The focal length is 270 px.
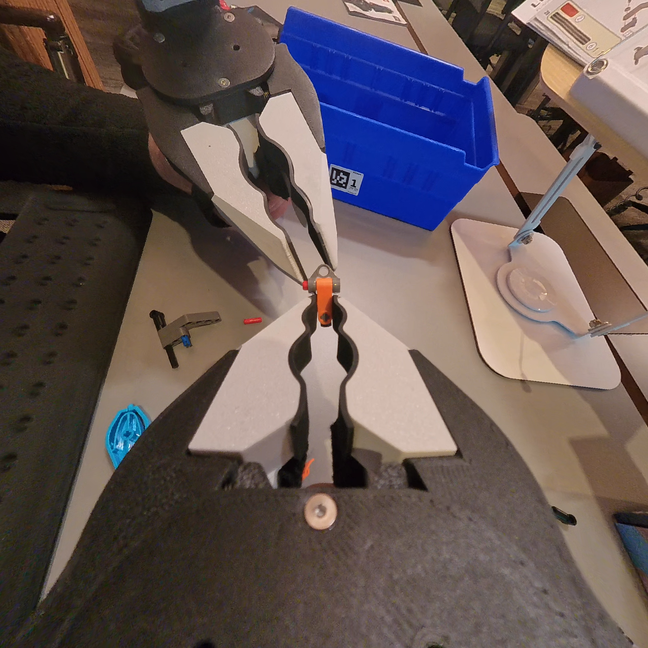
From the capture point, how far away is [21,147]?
238mm

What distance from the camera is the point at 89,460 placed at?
0.185 meters

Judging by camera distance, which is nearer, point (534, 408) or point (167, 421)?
point (167, 421)

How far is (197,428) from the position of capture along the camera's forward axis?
2.68 inches

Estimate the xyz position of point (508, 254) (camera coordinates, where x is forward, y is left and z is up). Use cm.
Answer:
(36.0, -24.4, 9.2)

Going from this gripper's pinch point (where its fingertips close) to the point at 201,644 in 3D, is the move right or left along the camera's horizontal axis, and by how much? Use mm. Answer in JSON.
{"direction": "left", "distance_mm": 17}

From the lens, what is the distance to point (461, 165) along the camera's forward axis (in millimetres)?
273

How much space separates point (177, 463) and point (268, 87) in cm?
18.6

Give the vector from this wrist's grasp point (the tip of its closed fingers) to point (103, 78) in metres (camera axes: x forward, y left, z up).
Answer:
(1.450, 1.303, 1.431)

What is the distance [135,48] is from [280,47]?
0.368 m

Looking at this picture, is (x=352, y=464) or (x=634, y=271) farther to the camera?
(x=634, y=271)

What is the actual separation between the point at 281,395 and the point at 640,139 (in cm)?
29.9

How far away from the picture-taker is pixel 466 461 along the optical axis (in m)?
0.062

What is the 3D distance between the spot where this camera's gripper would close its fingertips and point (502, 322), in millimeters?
252

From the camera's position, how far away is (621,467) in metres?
0.253

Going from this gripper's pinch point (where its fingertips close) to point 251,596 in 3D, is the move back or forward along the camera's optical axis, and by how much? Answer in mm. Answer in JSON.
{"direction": "back", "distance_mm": 112}

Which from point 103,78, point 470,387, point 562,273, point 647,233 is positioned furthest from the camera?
point 647,233

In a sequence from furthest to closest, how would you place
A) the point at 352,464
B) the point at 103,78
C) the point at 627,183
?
the point at 627,183, the point at 103,78, the point at 352,464

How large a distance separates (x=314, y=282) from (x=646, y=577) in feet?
1.105

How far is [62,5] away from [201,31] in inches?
22.93

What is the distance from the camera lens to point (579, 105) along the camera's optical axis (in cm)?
22.1

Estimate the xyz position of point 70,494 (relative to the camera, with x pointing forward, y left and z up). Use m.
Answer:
(0.175, 0.163, -0.110)

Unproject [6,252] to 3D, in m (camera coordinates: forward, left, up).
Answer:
(0.220, 0.257, 0.058)

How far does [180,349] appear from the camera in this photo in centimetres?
23.1

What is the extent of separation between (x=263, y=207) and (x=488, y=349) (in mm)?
264

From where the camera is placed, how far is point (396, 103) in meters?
0.404

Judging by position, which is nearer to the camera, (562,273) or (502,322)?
(502,322)
